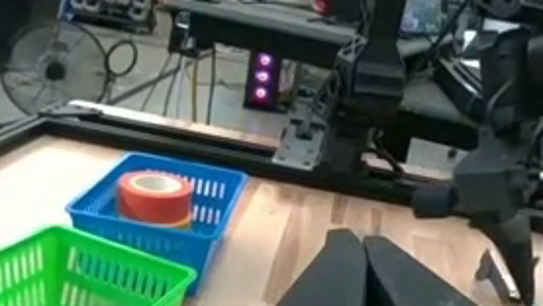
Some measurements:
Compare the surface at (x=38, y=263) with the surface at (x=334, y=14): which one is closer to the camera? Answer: surface at (x=38, y=263)
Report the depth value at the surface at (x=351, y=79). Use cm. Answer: 70.6
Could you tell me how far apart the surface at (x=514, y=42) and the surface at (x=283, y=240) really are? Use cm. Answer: 28.0
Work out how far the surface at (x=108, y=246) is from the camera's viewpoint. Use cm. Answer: 41.6
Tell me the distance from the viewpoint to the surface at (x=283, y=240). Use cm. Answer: 61.3
